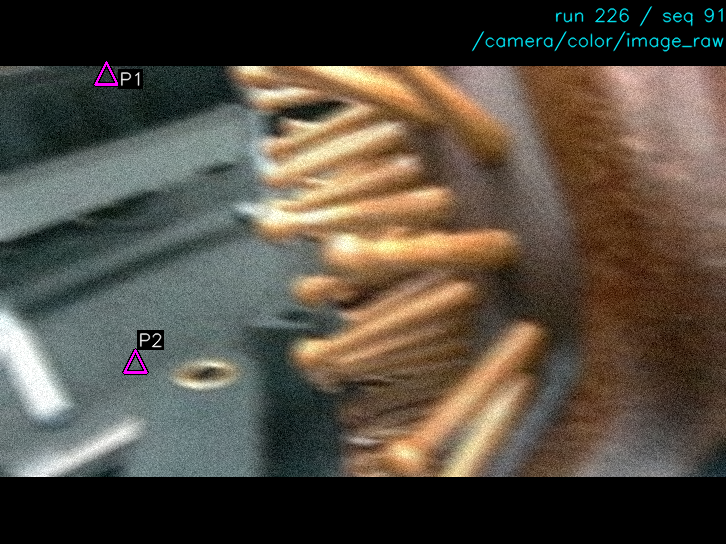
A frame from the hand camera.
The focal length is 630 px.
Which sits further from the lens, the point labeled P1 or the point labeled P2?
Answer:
The point labeled P2 is farther.
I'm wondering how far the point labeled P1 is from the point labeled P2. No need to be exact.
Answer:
0.7 m
